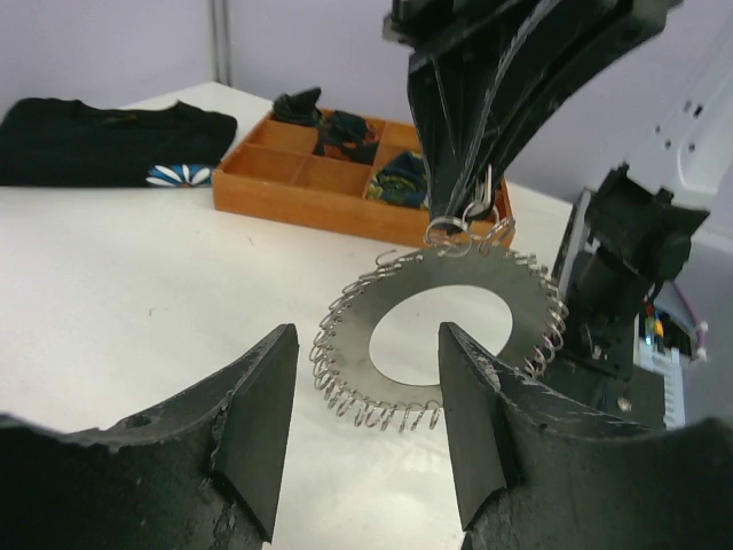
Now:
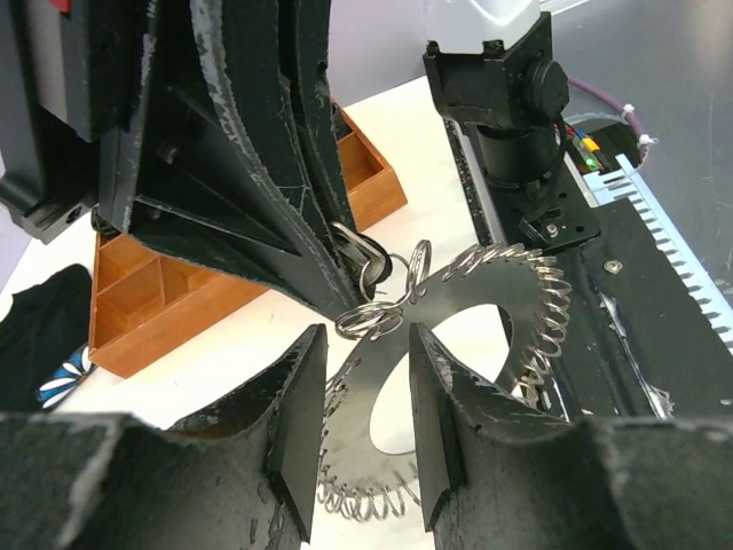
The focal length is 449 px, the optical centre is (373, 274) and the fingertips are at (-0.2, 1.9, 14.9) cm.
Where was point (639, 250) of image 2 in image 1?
[649, 410]
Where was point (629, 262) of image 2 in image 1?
[636, 411]
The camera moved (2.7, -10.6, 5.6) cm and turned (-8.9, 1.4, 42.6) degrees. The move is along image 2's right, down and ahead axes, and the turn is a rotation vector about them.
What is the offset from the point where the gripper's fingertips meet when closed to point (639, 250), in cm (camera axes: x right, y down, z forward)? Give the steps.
Same point in image 1: (649, 410)
Lens distortion: small
Corrected for the turn = (649, 410) rotated by (8.9, -1.4, -42.6) degrees = (630, 129)
Shift in y = 129 - 250 = -121 px
Pixels from centre = 129 - 274 = -145 px
Depth = (focal length · move down - pixels from centre · move ahead) / shift = (449 · (-10.6) - (-145) · 5.6) / (-121) = (-4759.4 - (-812)) / (-121) = -3947.4 / (-121) = 32.6 cm
Right of the camera ≈ 19.6 cm
Down from the camera ≈ -1.8 cm
Offset = (right, down, depth) - fingertips = (19.6, -1.8, 32.6) - (-0.2, 1.9, 14.9) = (19.8, -3.7, 17.7) cm
Is that point where the fingertips would close? no
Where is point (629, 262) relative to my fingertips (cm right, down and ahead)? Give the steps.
Same point in image 1: (636, 411)
Lens distortion: small
Corrected for the turn = (636, 411) rotated by (8.9, -1.4, -42.6) degrees = (620, 138)
Shift in y = 138 - 262 = -124 px
Pixels from centre = 138 - 274 = -136 px
Depth = (focal length · move down - pixels from centre · move ahead) / shift = (449 · (-10.6) - (-136) · 5.6) / (-124) = (-4759.4 - (-761.6)) / (-124) = -3997.8 / (-124) = 32.2 cm
Right of the camera ≈ 18.5 cm
Down from the camera ≈ -0.8 cm
Offset = (right, down, depth) - fingertips = (18.5, -0.8, 32.2) - (-0.2, 1.9, 14.9) = (18.7, -2.7, 17.3) cm
Is that point where the fingertips would close? no
